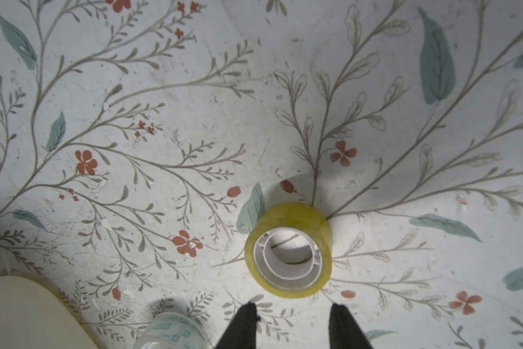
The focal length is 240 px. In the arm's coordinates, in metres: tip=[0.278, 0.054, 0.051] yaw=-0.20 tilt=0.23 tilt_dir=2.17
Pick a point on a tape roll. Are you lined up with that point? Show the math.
Tape roll: at (288, 248)
Where the gripper would land: (308, 263)
Gap right in the picture ≈ -0.014 m
Gap up in the picture ≈ -0.001 m
Picture right, in the arm's axes = (cos(yaw), sin(yaw)) = (cos(-0.20), sin(-0.20)) = (0.980, -0.199)
Picture up, in the arm's axes = (-sin(yaw), cos(yaw)) = (0.199, 0.980)
Move = gap right × picture right + gap up × picture up = -0.014 × (0.980, -0.199) + (-0.001) × (0.199, 0.980) = (-0.014, 0.002) m
New position = tip + move = (0.278, 0.054) + (-0.014, 0.002) = (0.264, 0.056) m
Length of the move = √((-0.014)² + 0.002²) = 0.014 m
Lined up (within 0.02 m)? 0.014 < 0.02, so yes
